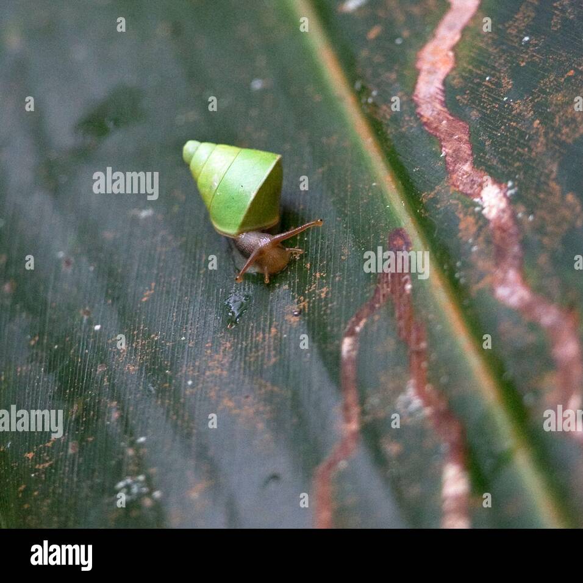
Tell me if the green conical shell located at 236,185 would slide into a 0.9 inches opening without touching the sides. yes
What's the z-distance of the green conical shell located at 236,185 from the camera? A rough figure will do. 4 inches
